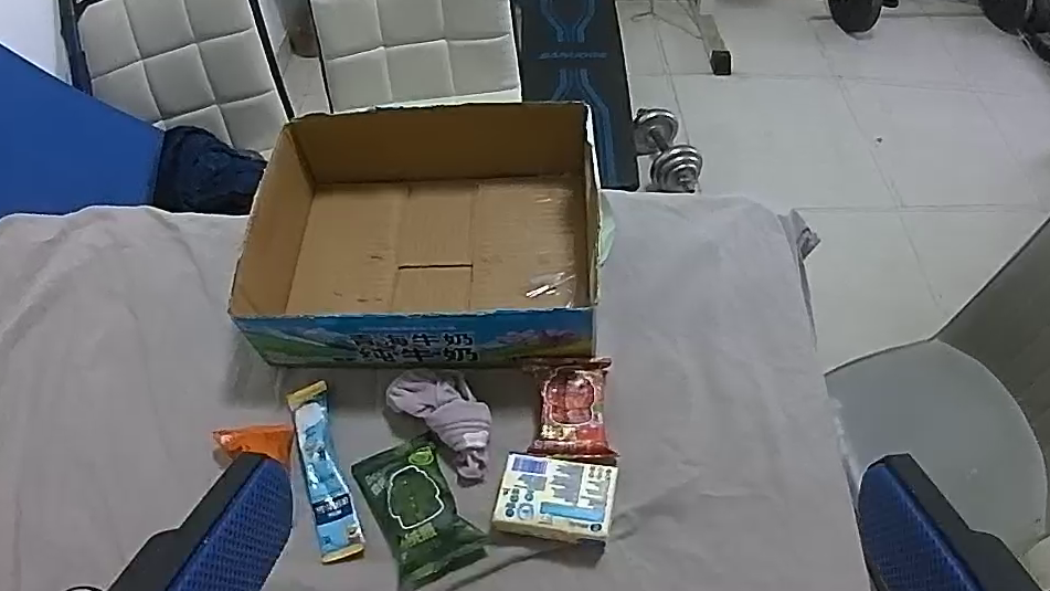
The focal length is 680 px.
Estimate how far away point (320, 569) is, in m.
0.596
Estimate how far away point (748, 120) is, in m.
1.993
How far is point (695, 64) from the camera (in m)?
2.140
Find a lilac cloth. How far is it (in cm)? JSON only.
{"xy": [451, 413], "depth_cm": 67.8}
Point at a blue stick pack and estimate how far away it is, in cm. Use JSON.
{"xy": [327, 474], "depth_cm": 64.9}
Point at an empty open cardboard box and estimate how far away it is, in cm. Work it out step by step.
Position in the image: (426, 231)
Opposite edges: (245, 241), (599, 231)
Apparent span = √((599 - 245)² + (241 - 231)²) = 354 px
Actual span ≈ 41.3 cm
Distance from the camera = focal length · actual span / apparent span = 680 · 41.3 / 354 = 79.3 cm
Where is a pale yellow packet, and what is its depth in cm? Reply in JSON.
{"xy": [559, 496], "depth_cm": 63.7}
